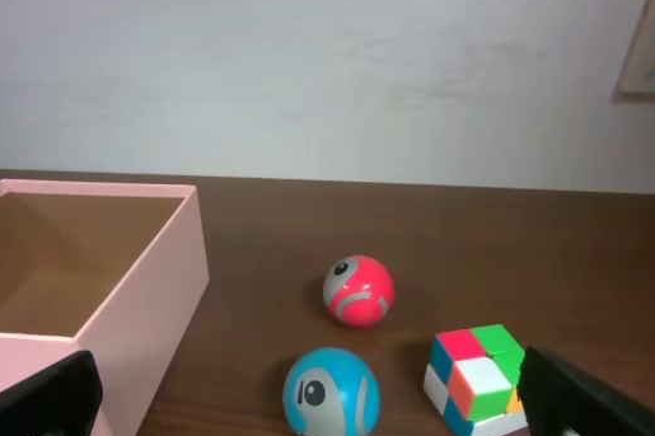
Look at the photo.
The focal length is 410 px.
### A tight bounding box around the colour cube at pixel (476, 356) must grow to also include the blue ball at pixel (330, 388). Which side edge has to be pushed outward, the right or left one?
Left.

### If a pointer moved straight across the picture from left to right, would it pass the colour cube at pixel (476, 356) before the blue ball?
No.

